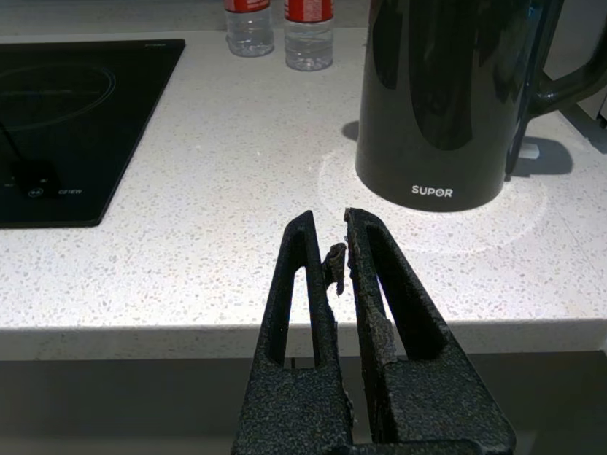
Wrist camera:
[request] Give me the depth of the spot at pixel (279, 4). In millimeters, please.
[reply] 668 millimeters
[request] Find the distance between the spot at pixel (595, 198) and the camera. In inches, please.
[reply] 15.9 inches
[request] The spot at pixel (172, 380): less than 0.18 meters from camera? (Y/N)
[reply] N
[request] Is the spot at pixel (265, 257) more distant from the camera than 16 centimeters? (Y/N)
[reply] Y
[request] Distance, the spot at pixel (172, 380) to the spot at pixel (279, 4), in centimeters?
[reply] 53.5 centimeters
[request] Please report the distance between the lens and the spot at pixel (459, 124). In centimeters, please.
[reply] 33.8 centimeters
